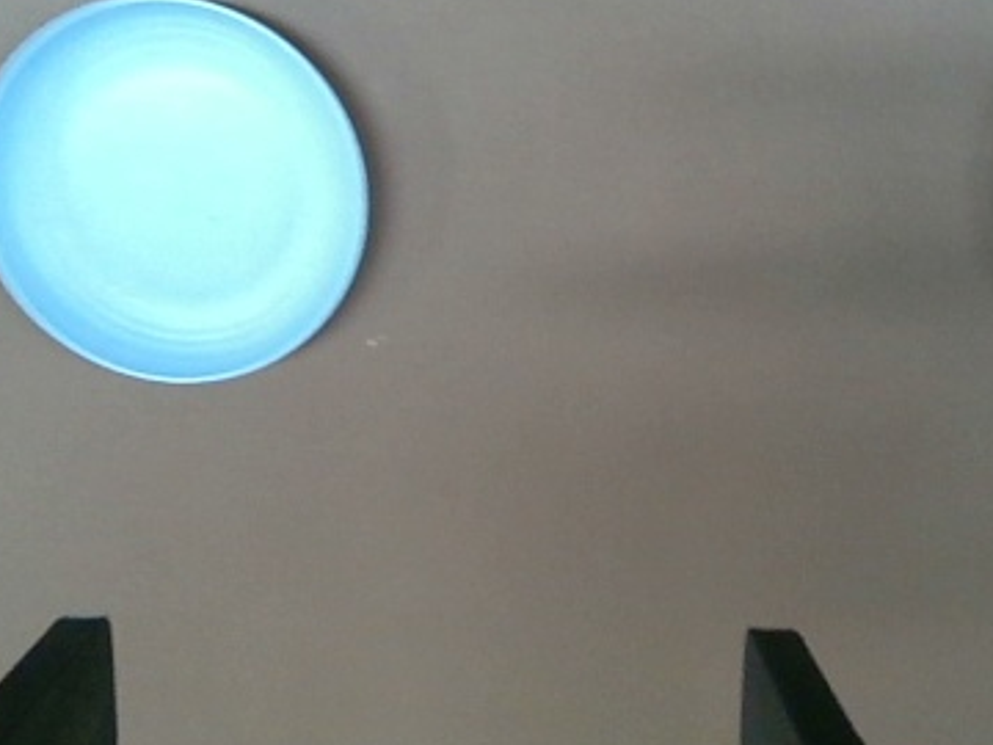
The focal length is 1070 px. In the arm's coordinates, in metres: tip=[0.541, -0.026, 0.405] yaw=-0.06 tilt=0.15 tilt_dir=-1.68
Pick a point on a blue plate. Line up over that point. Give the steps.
Blue plate: at (169, 186)
Where the gripper would land: (483, 217)
Offset right in the picture ≈ -0.163 m
Offset up in the picture ≈ 0.019 m
Picture right, in the arm's axes = (cos(yaw), sin(yaw)) = (cos(-0.06), sin(-0.06)) = (0.998, -0.060)
Picture up, in the arm's axes = (-sin(yaw), cos(yaw)) = (0.060, 0.998)
Move = offset right × picture right + offset up × picture up = -0.163 × (0.998, -0.060) + 0.019 × (0.060, 0.998) = (-0.162, 0.029) m
New position = tip + move = (0.541, -0.026) + (-0.162, 0.029) = (0.379, 0.003) m
Length of the move = √((-0.162)² + 0.029²) = 0.165 m
Lined up before moving (within 0.02 m)? 0.165 ≥ 0.02, so no
